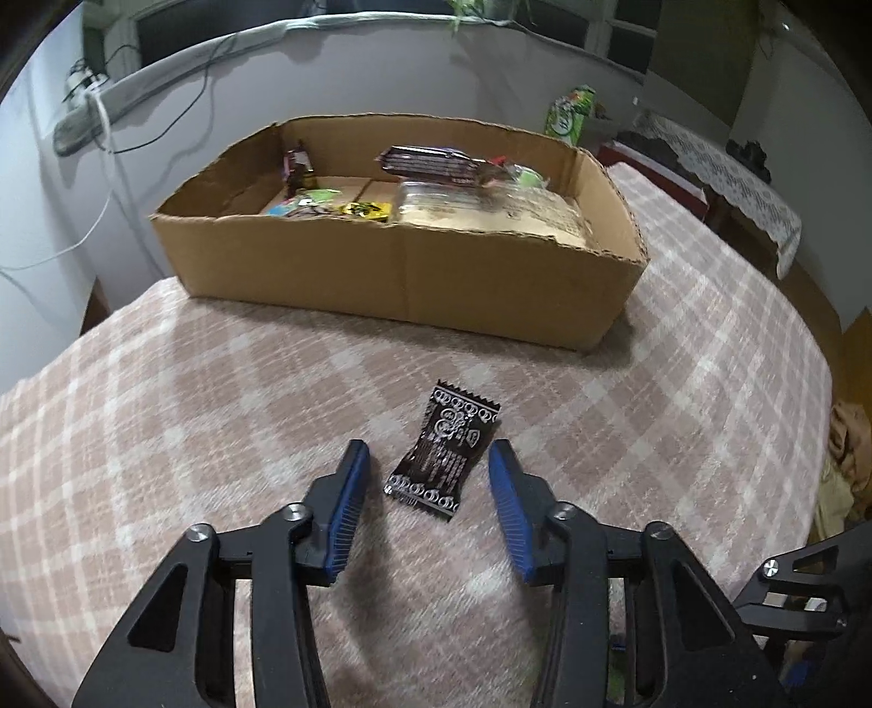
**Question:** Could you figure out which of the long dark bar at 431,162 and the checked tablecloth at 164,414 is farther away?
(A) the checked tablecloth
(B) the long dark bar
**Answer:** B

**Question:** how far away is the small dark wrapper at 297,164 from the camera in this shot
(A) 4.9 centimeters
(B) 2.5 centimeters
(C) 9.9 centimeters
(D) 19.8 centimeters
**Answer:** D

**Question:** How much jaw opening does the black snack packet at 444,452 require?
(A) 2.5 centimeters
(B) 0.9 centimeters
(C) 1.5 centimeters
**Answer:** A

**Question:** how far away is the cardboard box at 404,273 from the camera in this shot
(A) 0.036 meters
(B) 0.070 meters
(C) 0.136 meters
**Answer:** C

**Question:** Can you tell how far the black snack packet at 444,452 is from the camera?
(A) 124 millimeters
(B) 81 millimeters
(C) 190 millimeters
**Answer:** A

